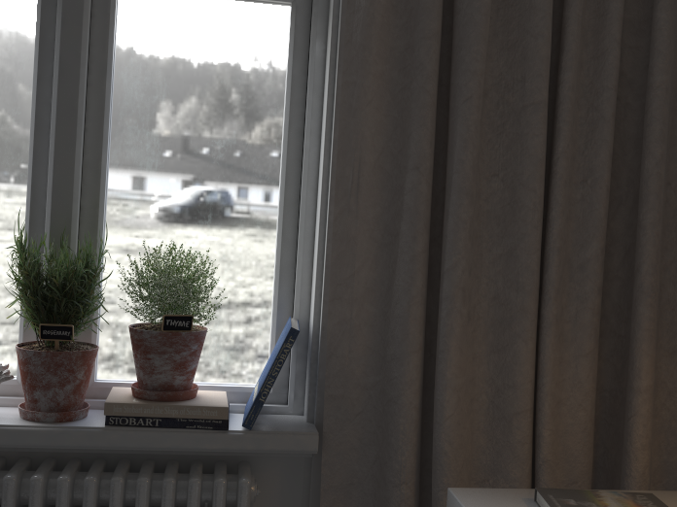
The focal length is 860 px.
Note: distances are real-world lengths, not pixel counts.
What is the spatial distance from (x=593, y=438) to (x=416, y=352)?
419 mm

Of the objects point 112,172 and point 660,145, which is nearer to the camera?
point 660,145

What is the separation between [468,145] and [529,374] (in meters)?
0.47

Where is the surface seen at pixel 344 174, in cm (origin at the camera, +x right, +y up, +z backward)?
(1, 16, -169)

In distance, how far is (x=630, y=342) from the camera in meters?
1.70

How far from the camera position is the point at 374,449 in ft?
5.64

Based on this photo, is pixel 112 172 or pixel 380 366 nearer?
pixel 380 366

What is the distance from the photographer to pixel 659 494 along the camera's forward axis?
1.57 m

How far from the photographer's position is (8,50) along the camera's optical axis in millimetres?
1809

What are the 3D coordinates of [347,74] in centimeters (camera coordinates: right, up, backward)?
(2, 35, -169)

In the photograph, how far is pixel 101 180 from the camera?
5.97 feet

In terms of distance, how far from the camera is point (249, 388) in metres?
1.88

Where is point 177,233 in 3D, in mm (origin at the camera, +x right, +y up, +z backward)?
(-345, 43, -1865)

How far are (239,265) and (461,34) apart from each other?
0.68 metres

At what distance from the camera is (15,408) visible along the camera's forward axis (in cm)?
177

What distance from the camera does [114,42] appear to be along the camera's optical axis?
5.99 feet

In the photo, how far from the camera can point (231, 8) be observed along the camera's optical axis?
1.86 metres

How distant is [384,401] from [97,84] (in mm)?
880

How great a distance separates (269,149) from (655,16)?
84cm

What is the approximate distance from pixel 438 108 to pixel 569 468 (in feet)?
2.54

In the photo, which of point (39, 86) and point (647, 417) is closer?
point (647, 417)
